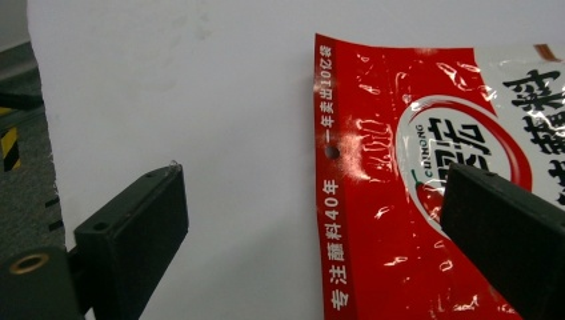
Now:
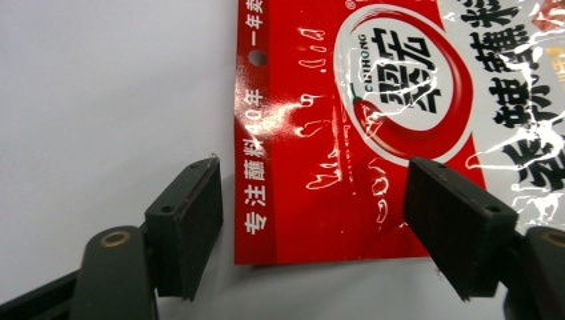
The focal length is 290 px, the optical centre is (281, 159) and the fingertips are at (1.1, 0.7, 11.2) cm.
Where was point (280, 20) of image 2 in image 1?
[348, 118]
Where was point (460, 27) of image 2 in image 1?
[512, 112]
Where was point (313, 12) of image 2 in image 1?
[375, 109]
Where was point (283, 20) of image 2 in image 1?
[350, 118]
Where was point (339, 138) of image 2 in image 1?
[405, 221]
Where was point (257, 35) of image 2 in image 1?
[330, 132]
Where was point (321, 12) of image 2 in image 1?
[382, 108]
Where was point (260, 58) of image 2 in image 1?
[334, 152]
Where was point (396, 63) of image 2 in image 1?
[452, 149]
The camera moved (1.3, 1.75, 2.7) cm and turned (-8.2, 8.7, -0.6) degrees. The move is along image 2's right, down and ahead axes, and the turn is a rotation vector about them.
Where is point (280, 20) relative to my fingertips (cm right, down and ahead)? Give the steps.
Match in image 1: (348, 118)
Lens distortion: small
Corrected for the turn = (348, 118) rotated by (8.2, -8.7, 0.6) degrees = (305, 76)
Disparity in y = 76 - 20 = 56 px
Pixels from centre = 76 - 159 = -83 px
Depth = (focal length * move down - pixels from centre * move ahead) / disparity = (290 * 1.75 - (-83) * 2.7) / 56 = (507.5 - (-224.1)) / 56 = 731.6 / 56 = 13.1 cm
Right of the camera = (x - centre x) * depth / focal length = (280 - 281) * 13.1 / 290 = 0.0 cm
Down from the camera = (y - centre y) * depth / focal length = (20 - 159) * 13.1 / 290 = -6.3 cm
Offset = (right, down, depth) - fingertips = (0.0, -6.3, 13.1) - (1.1, 0.7, 11.2) = (-1.1, -7.0, 1.9) cm
Between the fingers? no
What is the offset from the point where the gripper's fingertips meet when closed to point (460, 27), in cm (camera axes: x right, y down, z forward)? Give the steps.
Match in image 1: (512, 112)
Lens distortion: small
Corrected for the turn = (512, 112) rotated by (8.2, -8.7, 0.6) degrees = (454, 77)
Disparity in y = 77 - 27 = 50 px
Pixels from centre = 77 - 159 = -82 px
Depth = (focal length * move down - pixels from centre * move ahead) / disparity = (290 * 1.75 - (-82) * 2.7) / 50 = (507.5 - (-221.4)) / 50 = 728.9 / 50 = 14.6 cm
Right of the camera = (x - centre x) * depth / focal length = (460 - 281) * 14.6 / 290 = 9.0 cm
Down from the camera = (y - centre y) * depth / focal length = (27 - 159) * 14.6 / 290 = -6.6 cm
Offset = (right, down, depth) - fingertips = (9.0, -6.6, 14.6) - (1.1, 0.7, 11.2) = (7.9, -7.3, 3.4) cm
Between the fingers? no
